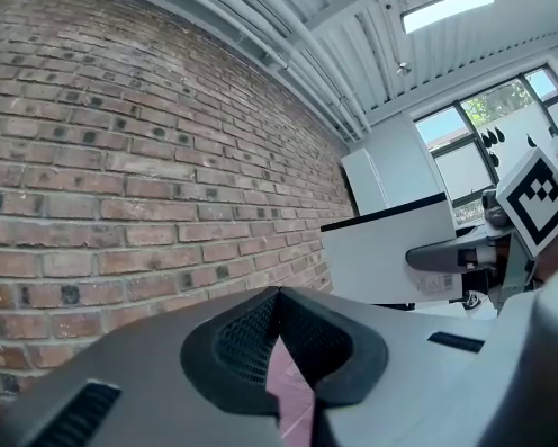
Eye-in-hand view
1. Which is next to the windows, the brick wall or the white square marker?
the white square marker
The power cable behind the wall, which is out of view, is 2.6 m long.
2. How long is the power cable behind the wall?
2.6 m
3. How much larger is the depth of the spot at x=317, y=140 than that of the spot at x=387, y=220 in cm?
120.1 centimetres
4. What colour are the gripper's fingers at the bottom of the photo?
black
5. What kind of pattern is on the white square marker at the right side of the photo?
a blocky black-and-white pattern
